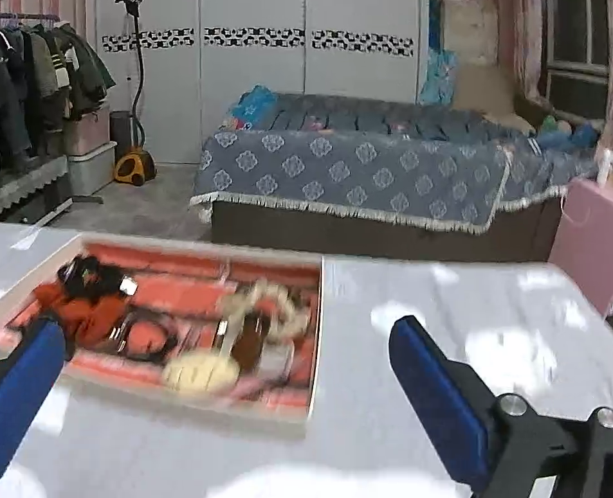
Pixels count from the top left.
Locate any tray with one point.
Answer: x=291, y=423
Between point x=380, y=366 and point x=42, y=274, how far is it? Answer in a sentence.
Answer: A string stretched from point x=42, y=274 to point x=380, y=366 would measure 15.5 inches.
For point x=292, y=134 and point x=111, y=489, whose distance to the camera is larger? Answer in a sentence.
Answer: Out of point x=292, y=134 and point x=111, y=489, the one further from the camera is point x=292, y=134.
